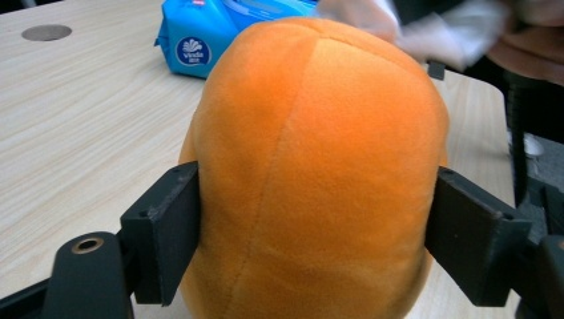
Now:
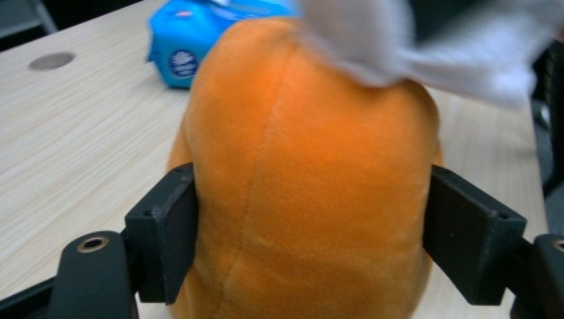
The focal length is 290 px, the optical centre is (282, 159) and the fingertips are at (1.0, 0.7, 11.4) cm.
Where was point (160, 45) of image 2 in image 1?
[169, 31]
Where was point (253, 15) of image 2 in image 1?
[266, 12]
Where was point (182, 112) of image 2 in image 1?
[192, 109]
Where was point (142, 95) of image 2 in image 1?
[147, 77]
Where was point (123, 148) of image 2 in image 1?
[128, 127]
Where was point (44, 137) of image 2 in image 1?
[44, 109]
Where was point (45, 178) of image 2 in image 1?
[47, 151]
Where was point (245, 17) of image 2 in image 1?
[258, 14]
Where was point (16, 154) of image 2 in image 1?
[14, 124]
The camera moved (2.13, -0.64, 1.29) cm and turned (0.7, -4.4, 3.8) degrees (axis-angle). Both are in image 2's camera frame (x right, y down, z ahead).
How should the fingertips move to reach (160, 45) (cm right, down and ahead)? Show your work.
Match in image 1: (169, 31)
Lens distortion: small
Without the rotation = (169, 31) rotated by (-0.7, 4.4, -3.8) degrees = (187, 45)
Shift in x = 187 - 160 = 27 px
Pixels from centre = 187 - 282 = -95 px
Depth = (focal length * move right - pixels from centre * move ahead) / shift = (290 * 2.13 - (-95) * 1.29) / 27 = (617.7 - (-122.55)) / 27 = 740.25 / 27 = 27.4 cm
Right of the camera = (x - centre x) * depth / focal length = (160 - 282) * 27.4 / 290 = -11.5 cm
Down from the camera = (y - centre y) * depth / focal length = (45 - 159) * 27.4 / 290 = -10.8 cm
From the fingertips = (right, down, depth) - fingertips = (-11.5, -10.8, 27.4) - (1.0, 0.7, 11.4) = (-12.5, -11.5, 16.0) cm
Between the fingers? no
